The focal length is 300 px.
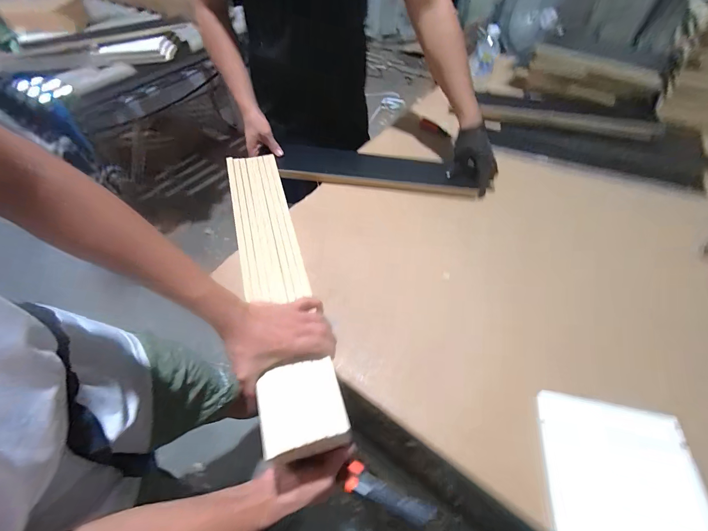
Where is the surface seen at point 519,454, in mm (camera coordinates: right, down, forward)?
(233, 266, 424)

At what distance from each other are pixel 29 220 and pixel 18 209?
0.016 meters

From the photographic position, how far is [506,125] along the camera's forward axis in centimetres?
100.0

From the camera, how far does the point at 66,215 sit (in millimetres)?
283

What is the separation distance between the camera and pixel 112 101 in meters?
1.574

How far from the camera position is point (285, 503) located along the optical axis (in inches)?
15.14

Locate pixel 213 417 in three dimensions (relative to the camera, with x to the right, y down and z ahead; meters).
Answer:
(-0.359, 0.388, 0.770)

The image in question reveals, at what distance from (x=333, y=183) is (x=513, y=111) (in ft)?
2.182

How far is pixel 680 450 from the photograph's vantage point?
40.9 centimetres

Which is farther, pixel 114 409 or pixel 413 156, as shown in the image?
pixel 413 156

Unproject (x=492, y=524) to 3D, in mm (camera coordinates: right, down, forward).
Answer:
(456, 852, 990)

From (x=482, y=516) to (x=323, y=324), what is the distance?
3.549 ft

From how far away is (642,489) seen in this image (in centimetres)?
39.3

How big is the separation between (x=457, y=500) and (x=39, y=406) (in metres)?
1.246

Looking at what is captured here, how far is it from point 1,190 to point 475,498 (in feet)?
4.544

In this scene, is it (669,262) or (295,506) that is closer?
(295,506)

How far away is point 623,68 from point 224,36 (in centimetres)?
121.1

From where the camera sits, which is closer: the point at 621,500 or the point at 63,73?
the point at 621,500

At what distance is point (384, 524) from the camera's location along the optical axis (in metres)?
1.007

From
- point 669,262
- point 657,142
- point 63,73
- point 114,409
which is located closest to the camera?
point 114,409

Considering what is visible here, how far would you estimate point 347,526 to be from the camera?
0.999 meters

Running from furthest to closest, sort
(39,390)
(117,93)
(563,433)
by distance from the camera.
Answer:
(117,93) > (563,433) > (39,390)

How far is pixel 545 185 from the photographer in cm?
81.9
